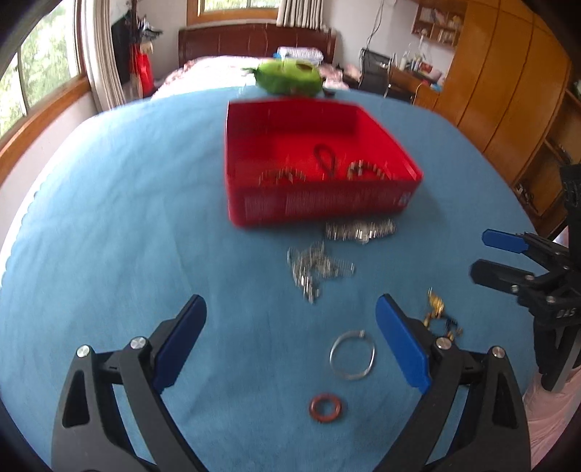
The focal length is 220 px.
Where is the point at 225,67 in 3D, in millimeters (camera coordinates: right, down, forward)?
(-655, -1698, 1651)

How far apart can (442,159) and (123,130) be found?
2.612 feet

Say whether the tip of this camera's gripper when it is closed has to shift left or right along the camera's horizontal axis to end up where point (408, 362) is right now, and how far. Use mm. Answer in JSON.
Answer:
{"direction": "right", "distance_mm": 47}

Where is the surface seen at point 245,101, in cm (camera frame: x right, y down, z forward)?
(-8.0, -23.6, 32.6)

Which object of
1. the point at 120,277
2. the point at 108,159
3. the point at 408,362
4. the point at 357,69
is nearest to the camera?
the point at 408,362

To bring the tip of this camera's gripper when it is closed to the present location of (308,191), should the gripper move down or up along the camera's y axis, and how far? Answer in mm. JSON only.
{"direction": "up", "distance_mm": 84}

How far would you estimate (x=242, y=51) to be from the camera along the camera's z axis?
1.810 meters

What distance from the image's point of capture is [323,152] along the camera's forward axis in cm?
36.7

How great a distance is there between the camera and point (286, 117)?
36.9 centimetres

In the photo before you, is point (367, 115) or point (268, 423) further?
point (367, 115)

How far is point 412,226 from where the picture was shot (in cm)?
29.1

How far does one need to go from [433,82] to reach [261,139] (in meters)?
2.751

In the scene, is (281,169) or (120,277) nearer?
(120,277)

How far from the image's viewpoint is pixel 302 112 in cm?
36.6

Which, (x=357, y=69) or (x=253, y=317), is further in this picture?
(x=357, y=69)

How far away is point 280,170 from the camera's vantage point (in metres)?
0.323

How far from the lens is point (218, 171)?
0.308 metres

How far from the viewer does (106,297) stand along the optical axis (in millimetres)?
182

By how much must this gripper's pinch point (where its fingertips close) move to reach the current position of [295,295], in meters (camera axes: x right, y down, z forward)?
(0.004, 0.021, 0.087)

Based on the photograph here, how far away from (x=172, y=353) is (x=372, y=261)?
22.9 centimetres

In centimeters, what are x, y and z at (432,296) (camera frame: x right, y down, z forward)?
(17.1, 7.0, 22.7)

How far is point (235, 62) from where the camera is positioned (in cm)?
167.7

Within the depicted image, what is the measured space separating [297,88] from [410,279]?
1.672ft

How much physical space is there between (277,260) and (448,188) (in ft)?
1.248

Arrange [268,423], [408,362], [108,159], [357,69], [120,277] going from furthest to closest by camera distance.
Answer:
1. [357,69]
2. [108,159]
3. [120,277]
4. [268,423]
5. [408,362]

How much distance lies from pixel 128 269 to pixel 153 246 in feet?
0.142

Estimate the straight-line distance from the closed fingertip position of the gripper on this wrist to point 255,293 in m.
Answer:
0.092
